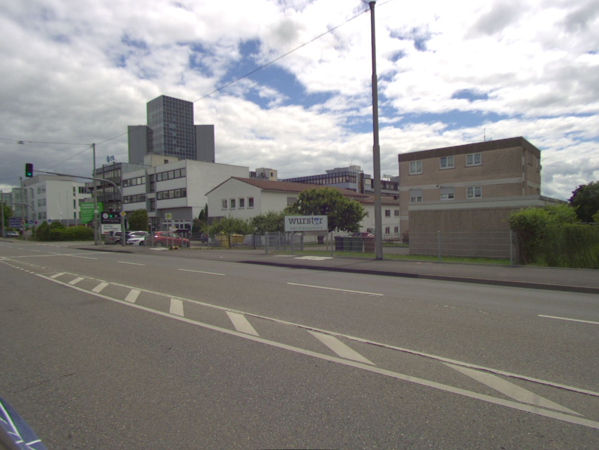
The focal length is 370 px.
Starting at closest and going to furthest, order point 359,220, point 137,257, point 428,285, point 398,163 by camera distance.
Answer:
1. point 428,285
2. point 137,257
3. point 398,163
4. point 359,220

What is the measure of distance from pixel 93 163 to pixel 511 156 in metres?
39.7

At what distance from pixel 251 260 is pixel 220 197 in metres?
33.7

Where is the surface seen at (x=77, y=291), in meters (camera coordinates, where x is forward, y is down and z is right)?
(9.28, 1.60, -5.52)

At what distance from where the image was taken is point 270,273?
43.2 ft

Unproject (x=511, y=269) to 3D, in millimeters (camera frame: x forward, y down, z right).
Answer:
(11424, 1310, 6469)

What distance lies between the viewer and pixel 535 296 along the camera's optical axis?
7846mm

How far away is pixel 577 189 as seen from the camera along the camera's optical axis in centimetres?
7706

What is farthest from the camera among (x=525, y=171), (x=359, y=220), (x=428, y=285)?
(x=359, y=220)

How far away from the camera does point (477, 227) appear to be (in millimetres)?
18073

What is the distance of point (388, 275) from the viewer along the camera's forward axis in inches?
466

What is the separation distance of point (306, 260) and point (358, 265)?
3.08m

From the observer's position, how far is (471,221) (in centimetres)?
1822

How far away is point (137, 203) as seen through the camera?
78.9 meters

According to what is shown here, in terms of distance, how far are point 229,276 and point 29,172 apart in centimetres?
2371

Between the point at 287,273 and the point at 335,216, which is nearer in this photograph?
the point at 287,273

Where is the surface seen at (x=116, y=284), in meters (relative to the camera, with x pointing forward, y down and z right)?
(10.20, 1.59, -4.99)

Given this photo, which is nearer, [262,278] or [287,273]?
[262,278]

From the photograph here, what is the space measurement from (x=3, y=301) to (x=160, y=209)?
67.4 m

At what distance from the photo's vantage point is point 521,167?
31192 millimetres

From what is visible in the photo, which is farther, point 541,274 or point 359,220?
point 359,220

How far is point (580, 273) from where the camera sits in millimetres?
10154

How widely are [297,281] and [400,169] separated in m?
30.2
